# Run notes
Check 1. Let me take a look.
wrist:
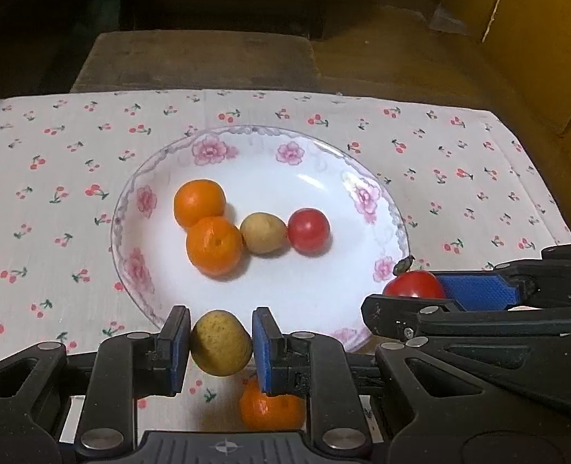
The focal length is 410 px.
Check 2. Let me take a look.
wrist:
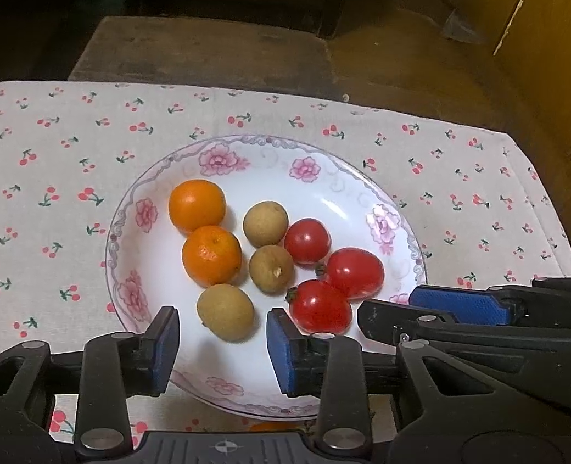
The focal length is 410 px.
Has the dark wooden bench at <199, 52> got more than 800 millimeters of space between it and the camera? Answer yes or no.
No.
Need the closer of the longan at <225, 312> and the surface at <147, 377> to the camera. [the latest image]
The surface at <147, 377>.
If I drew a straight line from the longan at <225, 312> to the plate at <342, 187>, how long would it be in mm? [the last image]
127 millimeters.
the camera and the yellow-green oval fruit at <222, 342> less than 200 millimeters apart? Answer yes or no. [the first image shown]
Yes.
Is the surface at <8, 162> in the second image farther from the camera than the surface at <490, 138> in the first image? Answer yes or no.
No.
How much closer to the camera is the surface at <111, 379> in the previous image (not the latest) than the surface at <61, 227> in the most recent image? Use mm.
158 millimeters.
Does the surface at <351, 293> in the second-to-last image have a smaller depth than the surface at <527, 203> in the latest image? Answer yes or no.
Yes.
